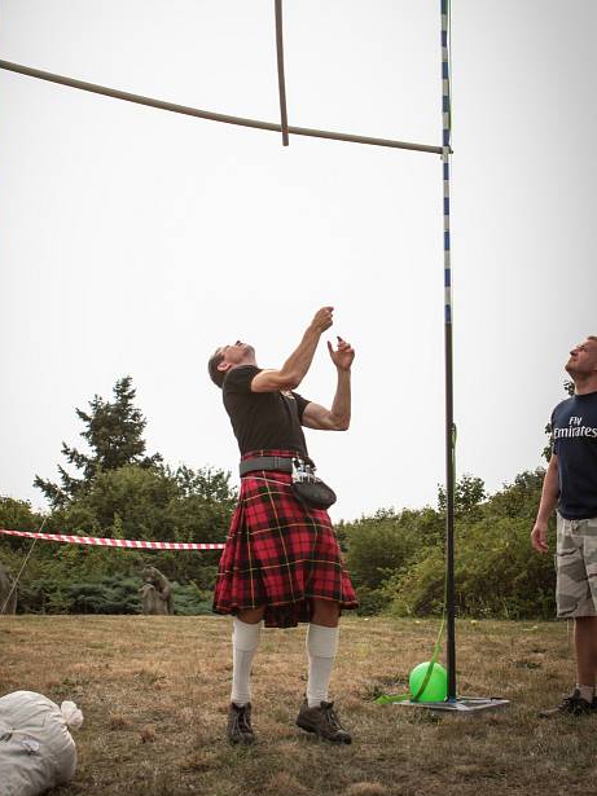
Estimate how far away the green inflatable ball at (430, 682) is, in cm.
431.6
